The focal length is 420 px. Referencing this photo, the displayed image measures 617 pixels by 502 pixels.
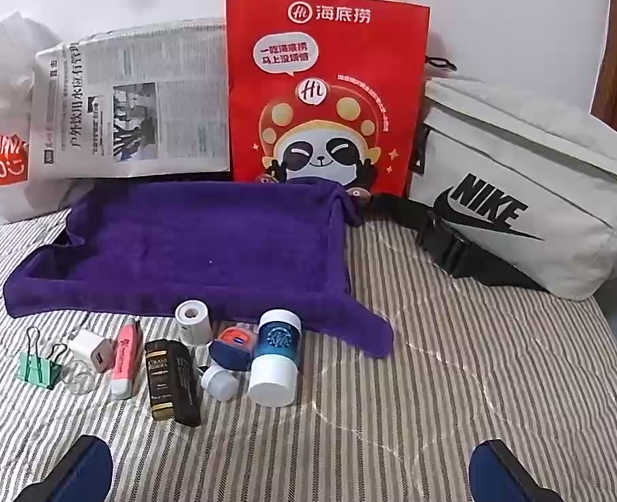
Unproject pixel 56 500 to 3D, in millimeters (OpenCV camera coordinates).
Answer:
(-53, 50, 65)

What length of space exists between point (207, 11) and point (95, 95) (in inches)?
7.62

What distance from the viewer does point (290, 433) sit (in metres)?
0.291

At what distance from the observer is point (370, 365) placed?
346mm

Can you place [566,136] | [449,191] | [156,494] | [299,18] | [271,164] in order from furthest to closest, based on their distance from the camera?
[271,164] > [449,191] > [299,18] > [566,136] > [156,494]

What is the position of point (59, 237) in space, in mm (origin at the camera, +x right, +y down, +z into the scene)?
(-293, -26, 439)

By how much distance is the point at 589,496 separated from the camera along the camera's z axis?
24.1 cm

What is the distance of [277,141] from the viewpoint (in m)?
0.510

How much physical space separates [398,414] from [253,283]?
0.635 feet

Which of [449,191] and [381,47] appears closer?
[381,47]

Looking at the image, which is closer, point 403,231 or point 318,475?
point 318,475

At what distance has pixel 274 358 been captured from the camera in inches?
12.20

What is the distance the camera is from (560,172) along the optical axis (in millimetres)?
382

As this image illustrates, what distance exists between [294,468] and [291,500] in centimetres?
2.5

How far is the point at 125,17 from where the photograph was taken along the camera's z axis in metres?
0.516

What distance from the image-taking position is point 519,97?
41.0cm

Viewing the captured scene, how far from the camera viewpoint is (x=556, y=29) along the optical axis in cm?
48.9

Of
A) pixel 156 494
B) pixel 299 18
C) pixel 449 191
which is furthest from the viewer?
pixel 449 191

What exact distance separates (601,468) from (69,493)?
0.381 metres

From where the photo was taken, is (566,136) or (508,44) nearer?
(566,136)

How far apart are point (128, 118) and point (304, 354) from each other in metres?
0.377

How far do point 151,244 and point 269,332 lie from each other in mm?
220

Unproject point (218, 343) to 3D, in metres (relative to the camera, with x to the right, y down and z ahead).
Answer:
(-0.075, 0.075, 0.338)
